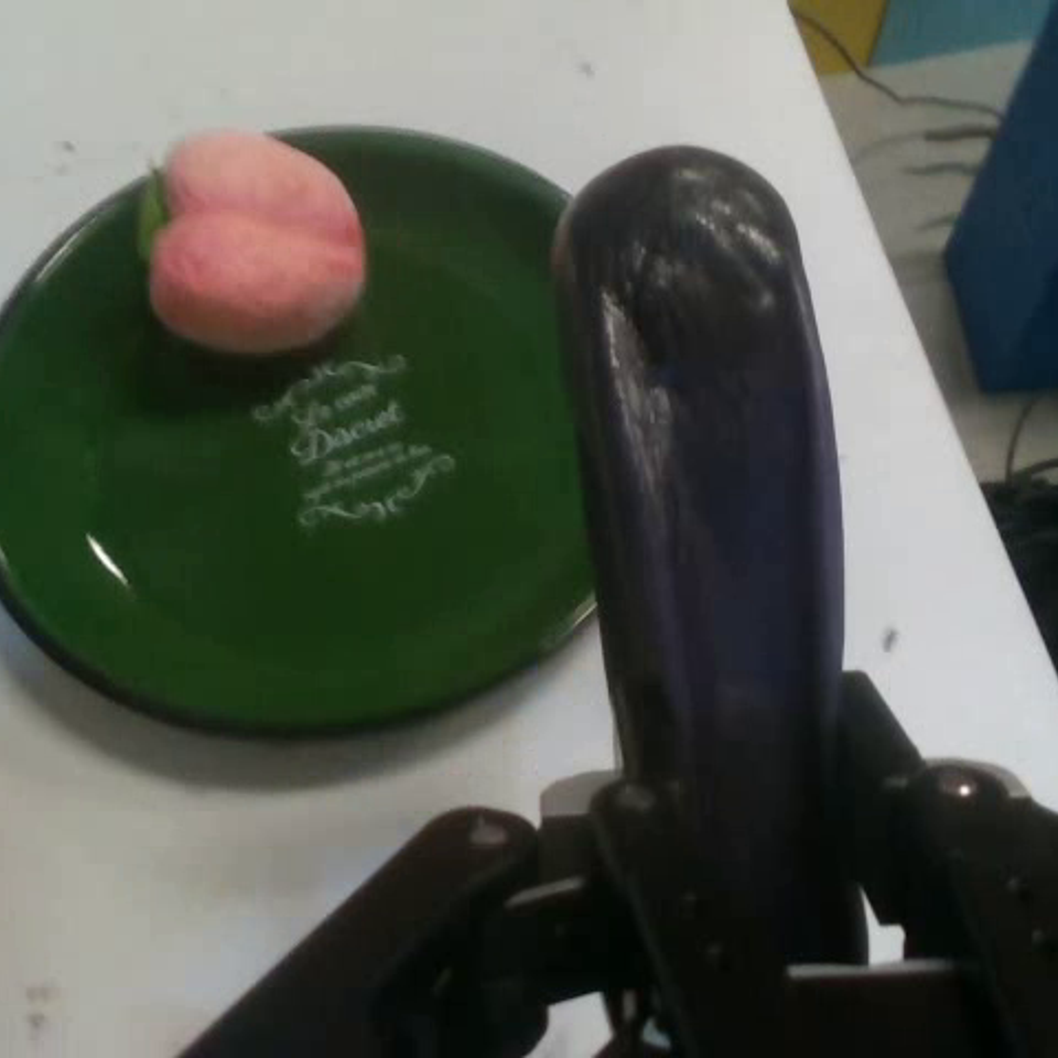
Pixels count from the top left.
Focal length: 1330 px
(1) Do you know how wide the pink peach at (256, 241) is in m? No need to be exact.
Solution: 0.07 m
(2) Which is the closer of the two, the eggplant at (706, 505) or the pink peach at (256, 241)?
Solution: The eggplant
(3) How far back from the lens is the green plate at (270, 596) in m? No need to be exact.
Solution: 0.41 m
